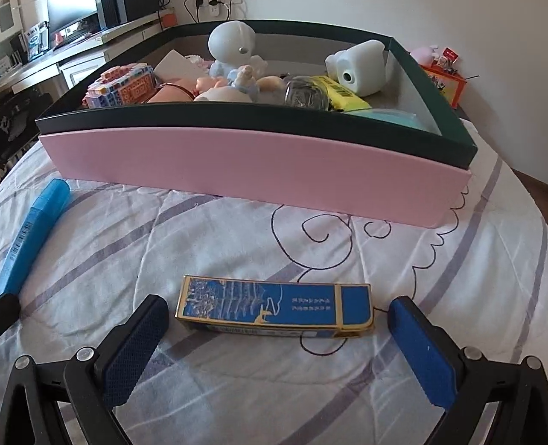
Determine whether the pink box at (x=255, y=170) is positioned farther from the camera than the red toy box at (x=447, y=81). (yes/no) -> no
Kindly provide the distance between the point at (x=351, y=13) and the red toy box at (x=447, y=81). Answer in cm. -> 52.8 cm
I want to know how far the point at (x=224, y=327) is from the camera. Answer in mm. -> 97 mm
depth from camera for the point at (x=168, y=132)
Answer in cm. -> 11.8 cm
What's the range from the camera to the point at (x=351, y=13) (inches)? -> 34.7 in
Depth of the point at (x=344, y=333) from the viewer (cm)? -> 9.6 cm
